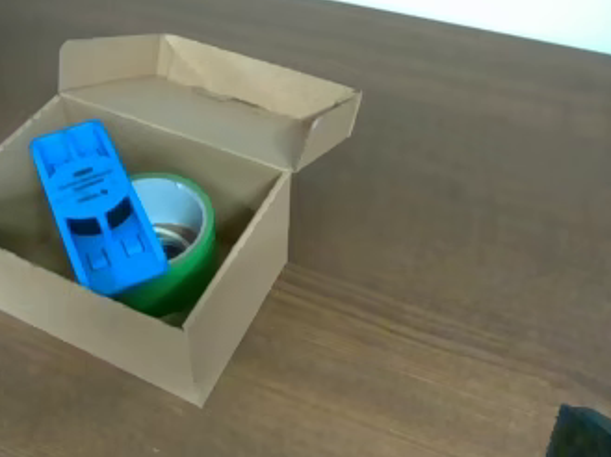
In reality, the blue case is 0.050 m wide.
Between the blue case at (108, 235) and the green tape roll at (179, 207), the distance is 0.068 m.
